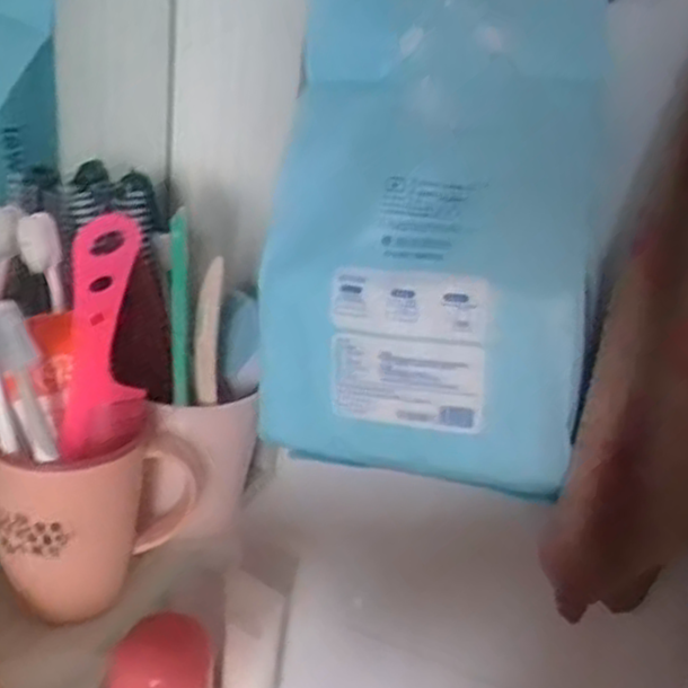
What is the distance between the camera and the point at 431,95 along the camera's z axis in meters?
0.506

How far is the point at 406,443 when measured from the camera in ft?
1.696

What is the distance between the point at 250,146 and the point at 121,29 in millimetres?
115

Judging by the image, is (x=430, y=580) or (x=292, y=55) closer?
(x=292, y=55)

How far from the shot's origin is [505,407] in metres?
0.488

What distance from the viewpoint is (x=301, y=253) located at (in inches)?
20.20

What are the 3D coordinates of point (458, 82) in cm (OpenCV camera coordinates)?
(6.4, -14.6, 49.8)

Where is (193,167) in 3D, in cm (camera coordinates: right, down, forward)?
(-10.0, -11.7, 59.6)

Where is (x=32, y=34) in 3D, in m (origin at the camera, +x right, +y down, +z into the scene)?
(-0.208, -0.207, 0.601)

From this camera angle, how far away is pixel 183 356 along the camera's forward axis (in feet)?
1.665

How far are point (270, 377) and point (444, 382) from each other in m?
0.107

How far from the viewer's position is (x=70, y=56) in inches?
23.70

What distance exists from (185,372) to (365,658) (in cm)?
33.4

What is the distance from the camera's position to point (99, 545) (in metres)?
0.482

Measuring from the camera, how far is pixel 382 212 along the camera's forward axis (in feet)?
1.651

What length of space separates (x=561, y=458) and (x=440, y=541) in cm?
17.9

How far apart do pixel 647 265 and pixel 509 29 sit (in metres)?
0.153

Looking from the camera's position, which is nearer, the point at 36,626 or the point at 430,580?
the point at 36,626

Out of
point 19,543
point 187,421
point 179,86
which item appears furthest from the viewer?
point 179,86

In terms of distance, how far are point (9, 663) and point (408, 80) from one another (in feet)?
1.268

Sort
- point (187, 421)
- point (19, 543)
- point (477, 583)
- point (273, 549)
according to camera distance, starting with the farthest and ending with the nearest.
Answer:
1. point (273, 549)
2. point (477, 583)
3. point (187, 421)
4. point (19, 543)

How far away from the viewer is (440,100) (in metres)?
0.504

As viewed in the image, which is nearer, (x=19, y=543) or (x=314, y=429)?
(x=19, y=543)
